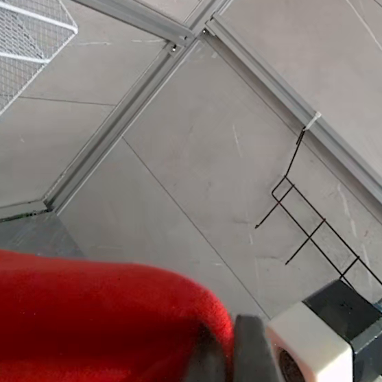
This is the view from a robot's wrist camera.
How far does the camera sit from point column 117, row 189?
The depth is 95.2 centimetres.

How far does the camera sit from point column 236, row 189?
The depth is 84.9 centimetres.

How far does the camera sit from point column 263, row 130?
The depth is 81.7 centimetres.

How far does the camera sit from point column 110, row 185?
The depth is 95.8 centimetres.

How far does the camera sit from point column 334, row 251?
The depth is 78.5 centimetres.

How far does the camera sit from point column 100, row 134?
The depth is 92.7 centimetres.

